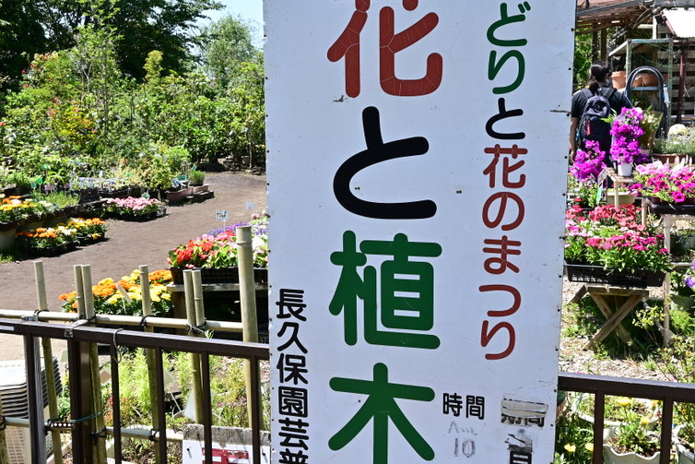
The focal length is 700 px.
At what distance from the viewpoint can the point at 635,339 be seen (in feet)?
16.9

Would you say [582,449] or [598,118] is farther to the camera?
[598,118]

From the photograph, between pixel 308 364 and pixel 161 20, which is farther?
pixel 161 20

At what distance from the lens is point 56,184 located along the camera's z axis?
11724 millimetres

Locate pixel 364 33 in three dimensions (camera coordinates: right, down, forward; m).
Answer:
(0.04, -0.48, 1.67)

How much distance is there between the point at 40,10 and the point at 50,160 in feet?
56.1

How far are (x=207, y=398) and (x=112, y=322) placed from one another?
3.13 feet

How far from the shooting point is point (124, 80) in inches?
682

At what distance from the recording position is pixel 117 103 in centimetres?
1470

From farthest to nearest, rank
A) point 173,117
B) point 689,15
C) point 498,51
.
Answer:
1. point 173,117
2. point 689,15
3. point 498,51

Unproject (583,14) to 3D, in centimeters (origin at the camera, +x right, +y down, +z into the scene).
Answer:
(403, -372, 1202)

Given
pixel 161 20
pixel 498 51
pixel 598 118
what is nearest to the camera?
pixel 498 51

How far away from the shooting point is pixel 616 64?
19.2 metres

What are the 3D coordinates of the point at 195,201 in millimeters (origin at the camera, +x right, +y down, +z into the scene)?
(-2906, -585, 13280)

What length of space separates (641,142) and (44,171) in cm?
937

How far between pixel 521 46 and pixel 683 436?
248 centimetres

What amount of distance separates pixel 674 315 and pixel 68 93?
13.0 m

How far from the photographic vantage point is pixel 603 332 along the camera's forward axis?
4977mm

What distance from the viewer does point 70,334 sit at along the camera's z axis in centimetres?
214

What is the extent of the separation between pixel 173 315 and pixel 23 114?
10.2 metres

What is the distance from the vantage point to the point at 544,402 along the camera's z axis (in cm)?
167

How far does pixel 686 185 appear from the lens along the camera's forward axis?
5016mm

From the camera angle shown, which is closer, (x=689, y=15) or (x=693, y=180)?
(x=693, y=180)
